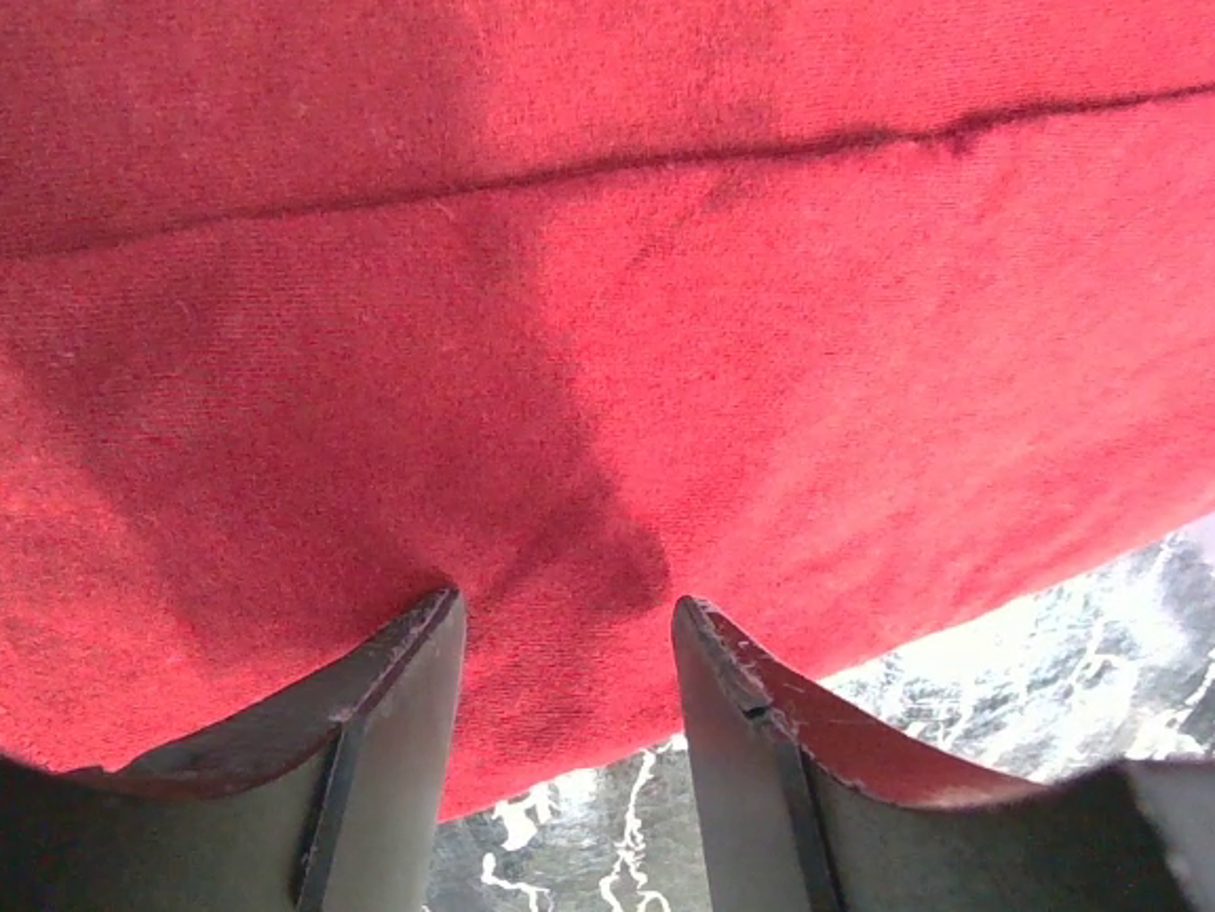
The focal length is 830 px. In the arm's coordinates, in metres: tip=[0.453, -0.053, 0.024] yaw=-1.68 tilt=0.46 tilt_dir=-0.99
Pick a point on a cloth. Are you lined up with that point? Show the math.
Cloth: pixel (813, 309)
Spot straight below the gripper: (549, 585)
Gap right in the picture ≈ 0.048 m
Gap up in the picture ≈ 0.049 m
Picture right, in the arm's axes = (cos(yaw), sin(yaw)) = (cos(-1.68), sin(-1.68)) = (-0.109, -0.994)
Picture up, in the arm's axes = (-sin(yaw), cos(yaw)) = (0.994, -0.109)
Move = gap right × picture right + gap up × picture up = 0.048 × (-0.109, -0.994) + 0.049 × (0.994, -0.109) = (0.043, -0.053) m
Target = tip + move = (0.453, -0.053) + (0.043, -0.053) = (0.496, -0.106) m
Distance to move = √(0.043² + (-0.053)²) = 0.068 m
Lined up (within 0.02 m)? 0.068 ≥ 0.02, so no
